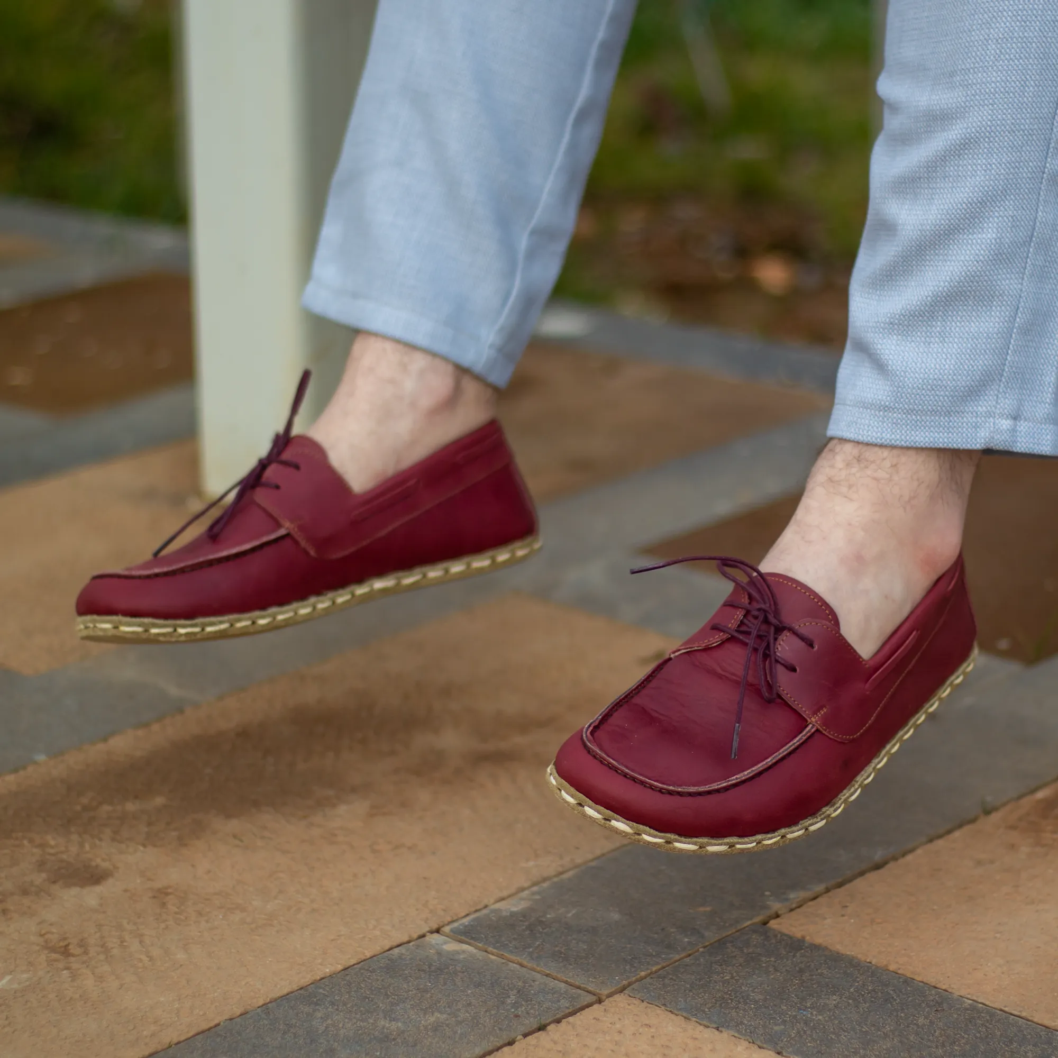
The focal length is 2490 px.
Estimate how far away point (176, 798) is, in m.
1.428
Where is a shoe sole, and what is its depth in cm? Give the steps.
Pixel: (304, 606)
Edge pixels: (82, 638), (536, 549)
Size in the image = sqrt((536 - 82)^2 + (638 - 549)^2) = 463 px
True size ≈ 27.0 cm
Depth = focal length * true size / size in the image = 2490 * 27.0 / 463 = 145.2 cm
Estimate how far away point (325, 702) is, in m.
1.557
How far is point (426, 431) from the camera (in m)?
1.500
